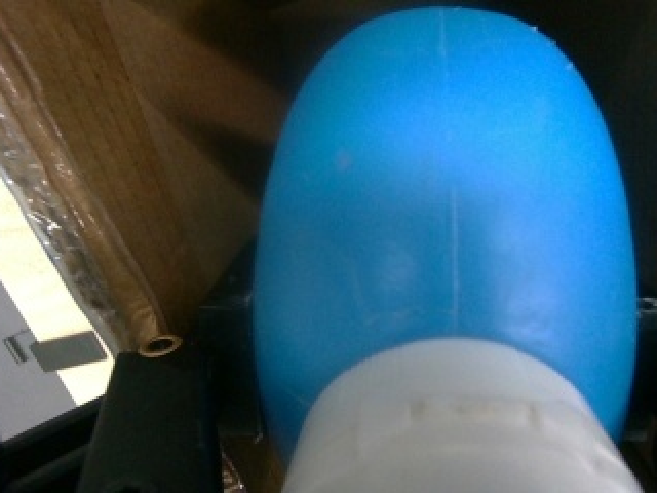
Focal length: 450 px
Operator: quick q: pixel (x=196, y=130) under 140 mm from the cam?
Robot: yes
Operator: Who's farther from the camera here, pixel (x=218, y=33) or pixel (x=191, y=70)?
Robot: pixel (x=218, y=33)
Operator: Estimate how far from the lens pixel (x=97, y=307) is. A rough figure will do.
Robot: 64 mm
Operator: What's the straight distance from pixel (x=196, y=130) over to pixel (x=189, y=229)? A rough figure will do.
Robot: 24 mm
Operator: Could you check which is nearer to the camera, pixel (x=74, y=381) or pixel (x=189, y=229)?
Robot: pixel (x=189, y=229)
